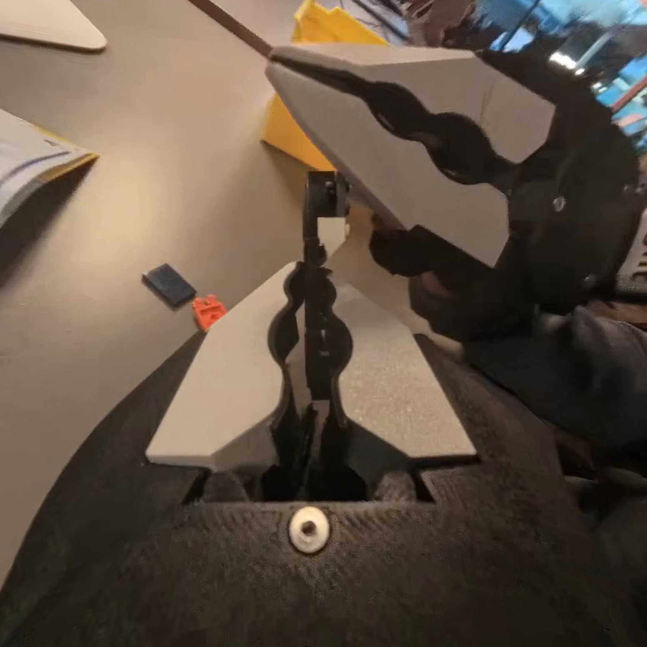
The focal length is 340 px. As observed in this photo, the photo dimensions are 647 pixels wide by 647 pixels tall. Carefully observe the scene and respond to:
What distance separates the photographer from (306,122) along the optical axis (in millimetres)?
95

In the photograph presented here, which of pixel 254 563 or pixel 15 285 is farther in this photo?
pixel 15 285

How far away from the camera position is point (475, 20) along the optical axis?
3.55 meters

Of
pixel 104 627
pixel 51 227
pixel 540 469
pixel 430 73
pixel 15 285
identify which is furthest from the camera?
pixel 51 227

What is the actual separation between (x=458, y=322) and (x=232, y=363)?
0.17 m

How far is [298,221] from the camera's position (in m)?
0.28

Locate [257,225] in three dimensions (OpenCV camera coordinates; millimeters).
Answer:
(-50, -75, 244)

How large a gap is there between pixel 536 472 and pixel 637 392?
0.917ft

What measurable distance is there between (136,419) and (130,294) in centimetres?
11.6

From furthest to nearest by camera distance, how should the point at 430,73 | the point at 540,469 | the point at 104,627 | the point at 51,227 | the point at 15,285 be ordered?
the point at 51,227, the point at 15,285, the point at 430,73, the point at 540,469, the point at 104,627

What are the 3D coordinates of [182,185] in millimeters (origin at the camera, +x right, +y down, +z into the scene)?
(-100, -99, 227)

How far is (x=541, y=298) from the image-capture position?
144 millimetres

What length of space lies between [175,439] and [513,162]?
137 mm

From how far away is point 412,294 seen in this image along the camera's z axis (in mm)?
225

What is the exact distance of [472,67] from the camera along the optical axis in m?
0.10

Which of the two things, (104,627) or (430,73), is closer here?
(104,627)

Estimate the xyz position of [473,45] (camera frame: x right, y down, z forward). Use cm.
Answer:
(132.7, -250.0, 286.2)

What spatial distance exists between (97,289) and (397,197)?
5.71 inches

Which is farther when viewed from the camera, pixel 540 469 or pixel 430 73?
pixel 430 73

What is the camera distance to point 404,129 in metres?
0.11

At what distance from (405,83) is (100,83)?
0.889 ft

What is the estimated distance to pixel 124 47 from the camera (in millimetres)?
286

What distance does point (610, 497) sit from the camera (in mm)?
273
